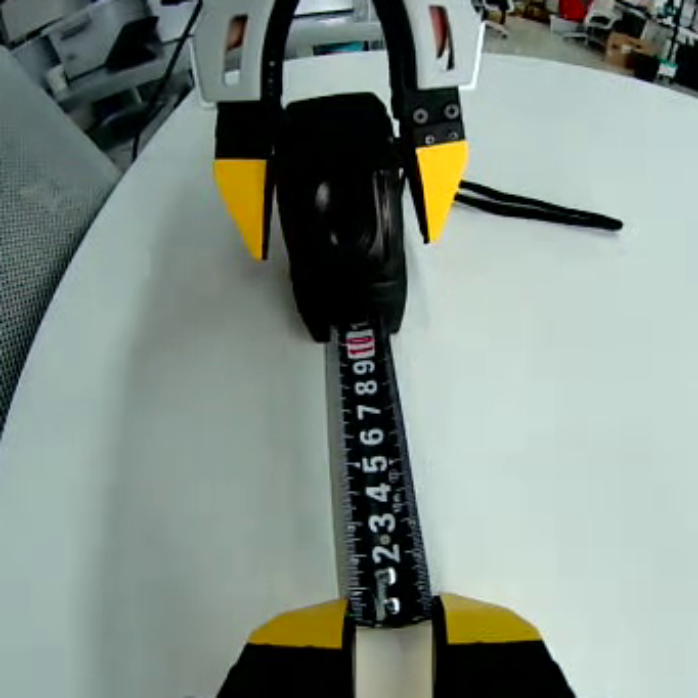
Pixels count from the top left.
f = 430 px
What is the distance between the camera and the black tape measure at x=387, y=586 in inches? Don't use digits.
five inches
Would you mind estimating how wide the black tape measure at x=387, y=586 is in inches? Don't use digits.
one inch
